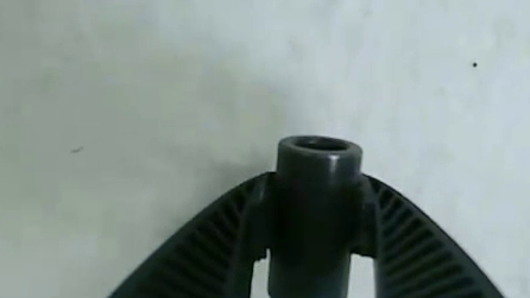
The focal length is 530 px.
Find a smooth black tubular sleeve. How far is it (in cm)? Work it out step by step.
Location: (315, 249)
Opposite edges: (273, 221), (355, 227)
Apparent size = sqrt((355 - 273)^2 + (227 - 221)^2) = 82 px
Actual size: about 1.9 cm
Depth = focal length * actual size / apparent size = 530 * 1.9 / 82 = 12.3 cm
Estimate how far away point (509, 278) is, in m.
0.156
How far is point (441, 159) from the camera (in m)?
0.150
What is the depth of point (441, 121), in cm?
14.9
